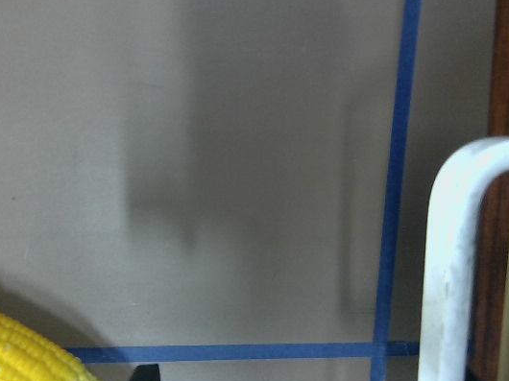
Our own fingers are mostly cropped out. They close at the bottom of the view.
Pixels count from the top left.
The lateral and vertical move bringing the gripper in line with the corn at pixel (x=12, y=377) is 13 cm left and 3 cm down.
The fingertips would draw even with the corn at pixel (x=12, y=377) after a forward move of 5 cm.
